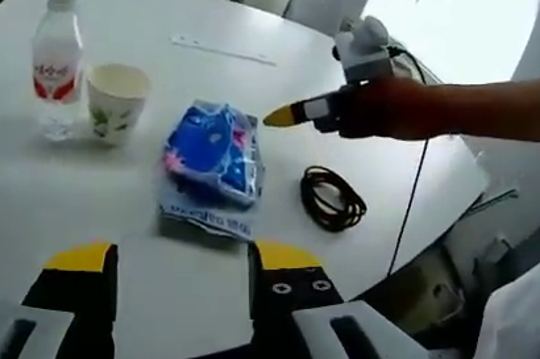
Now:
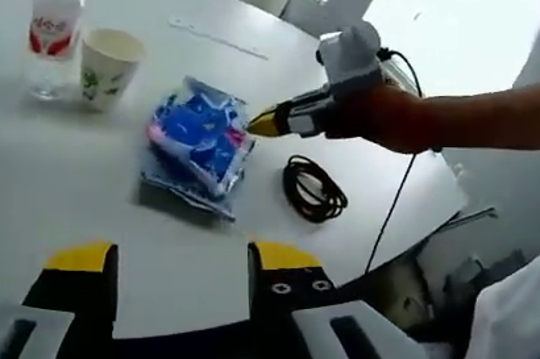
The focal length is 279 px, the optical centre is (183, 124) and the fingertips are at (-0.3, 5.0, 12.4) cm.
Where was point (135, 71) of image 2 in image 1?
[143, 105]
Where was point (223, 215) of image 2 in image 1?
[242, 238]
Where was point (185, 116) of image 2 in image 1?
[197, 138]
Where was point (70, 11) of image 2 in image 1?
[70, 54]
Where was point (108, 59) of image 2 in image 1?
[115, 99]
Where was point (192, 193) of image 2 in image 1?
[210, 221]
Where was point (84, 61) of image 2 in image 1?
[91, 100]
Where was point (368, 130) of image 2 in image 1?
[381, 127]
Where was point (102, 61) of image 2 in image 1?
[108, 100]
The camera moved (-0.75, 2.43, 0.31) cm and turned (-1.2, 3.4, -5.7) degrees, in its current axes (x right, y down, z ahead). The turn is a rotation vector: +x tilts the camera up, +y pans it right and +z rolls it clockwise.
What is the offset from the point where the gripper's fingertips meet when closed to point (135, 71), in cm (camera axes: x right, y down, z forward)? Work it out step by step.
Same point in image 1: (143, 105)
Lens distortion: small
With the camera's turn undone = (143, 105) rotated by (1.2, -3.4, 5.7) degrees = (128, 94)
Disparity in y = 94 − 71 = 23 px
Pixels from centre = 94 − 124 = -30 px
Depth = (focal length × move down − pixels from centre × move ahead) / disparity = (279 × 2.43 − (-30) × 0.31) / 23 = (677.97 − (-9.3)) / 23 = 687.27 / 23 = 29.9 cm
Right of the camera ≈ -5.3 cm
Down from the camera ≈ -5.8 cm
From the fingertips = (right, down, depth) − fingertips = (-5.3, -5.8, 29.9) − (-0.3, 5.0, 12.4) = (-5.0, -10.8, 17.5) cm
Between the fingers? no
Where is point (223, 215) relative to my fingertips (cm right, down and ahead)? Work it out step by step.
Same point in image 1: (242, 238)
Lens distortion: too large to triangulate
Estimated depth ≈ 26.0 cm
Right of the camera ≈ 3.9 cm
Down from the camera ≈ 8.9 cm
From the fingertips = (right, down, depth) − fingertips = (3.9, 8.9, 26.0) − (-0.3, 5.0, 12.4) = (4.2, 3.9, 13.6) cm
Between the fingers? no
